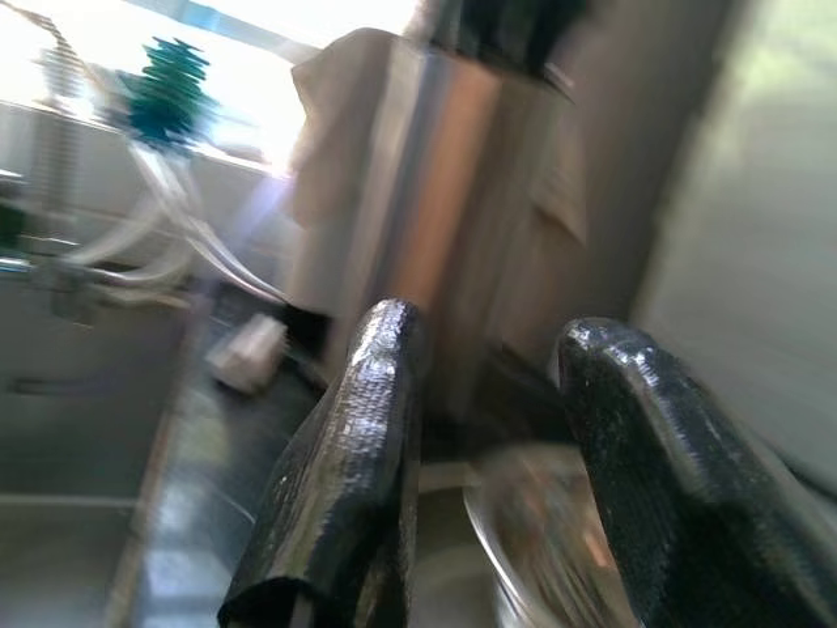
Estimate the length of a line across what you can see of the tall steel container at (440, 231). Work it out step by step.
Real span ≈ 11.7 cm
Opposite edges: (358, 213), (527, 251)
Apparent span = √((527 − 358)² + (251 − 213)²) = 173 px
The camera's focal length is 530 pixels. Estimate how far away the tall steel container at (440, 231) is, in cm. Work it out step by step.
Distance = focal length × real span / apparent span = 530 × 11.7 / 173 = 35.8 cm
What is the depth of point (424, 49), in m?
0.332
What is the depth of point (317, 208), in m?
0.417
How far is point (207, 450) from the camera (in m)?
0.271
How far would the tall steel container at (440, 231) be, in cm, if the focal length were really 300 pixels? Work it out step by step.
Distance = focal length × real span / apparent span = 300 × 11.7 / 173 = 20.3 cm
